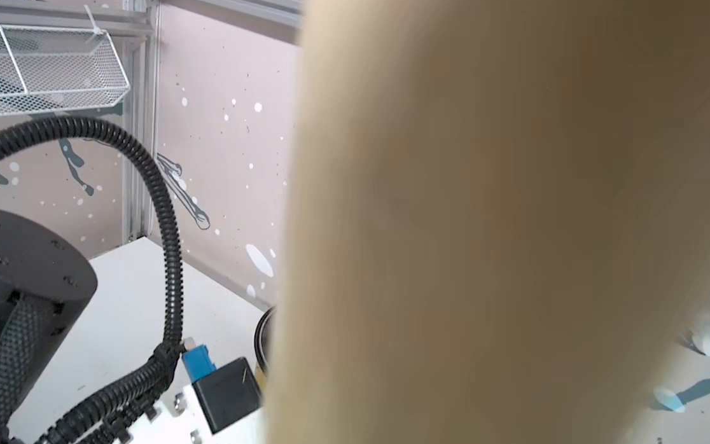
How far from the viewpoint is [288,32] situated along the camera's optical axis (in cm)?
57.9

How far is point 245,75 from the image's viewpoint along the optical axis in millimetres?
622

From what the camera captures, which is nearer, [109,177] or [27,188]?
[27,188]

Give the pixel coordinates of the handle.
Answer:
[502, 249]

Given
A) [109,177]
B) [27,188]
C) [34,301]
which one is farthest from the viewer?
[109,177]

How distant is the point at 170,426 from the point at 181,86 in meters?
0.597

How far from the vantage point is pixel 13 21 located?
442 millimetres

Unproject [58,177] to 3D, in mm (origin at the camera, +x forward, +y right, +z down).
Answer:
(614, -474, -67)

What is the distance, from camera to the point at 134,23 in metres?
0.597

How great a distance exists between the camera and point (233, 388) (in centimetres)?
20.6

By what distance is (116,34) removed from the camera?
56.9cm

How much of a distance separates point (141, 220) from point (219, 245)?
0.182 meters

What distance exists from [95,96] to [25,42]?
0.100 meters

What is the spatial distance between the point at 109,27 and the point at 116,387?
1.829 feet

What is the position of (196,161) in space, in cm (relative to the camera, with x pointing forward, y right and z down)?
(70.3, -27.5, -9.7)

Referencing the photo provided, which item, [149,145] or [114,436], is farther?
[149,145]

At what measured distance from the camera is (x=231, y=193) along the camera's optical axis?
69.3cm

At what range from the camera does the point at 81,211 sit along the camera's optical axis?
2.205 ft
